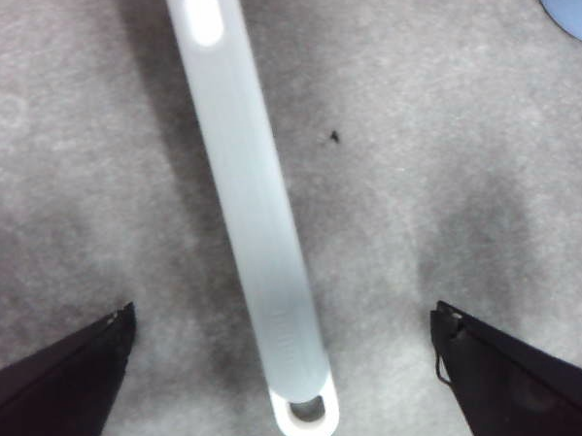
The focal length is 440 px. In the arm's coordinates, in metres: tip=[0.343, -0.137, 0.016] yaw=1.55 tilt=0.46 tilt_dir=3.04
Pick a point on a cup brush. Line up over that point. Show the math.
Cup brush: pixel (250, 219)
Where the gripper would land: (285, 319)
Gap right in the picture ≈ -0.010 m
Gap up in the picture ≈ 0.028 m
Picture right, in the arm's axes = (cos(yaw), sin(yaw)) = (cos(1.55), sin(1.55)) = (0.021, 1.000)
Picture up, in the arm's axes = (-sin(yaw), cos(yaw)) = (-1.000, 0.021)
Move = gap right × picture right + gap up × picture up = -0.010 × (0.021, 1.000) + 0.028 × (-1.000, 0.021) = (-0.028, -0.009) m
Goal = tip + move = (0.343, -0.137) + (-0.028, -0.009) = (0.315, -0.146) m
Distance to move = √((-0.028)² + (-0.009)²) = 0.029 m
Already lined up (within 0.02 m)? 0.029 ≥ 0.02, so no
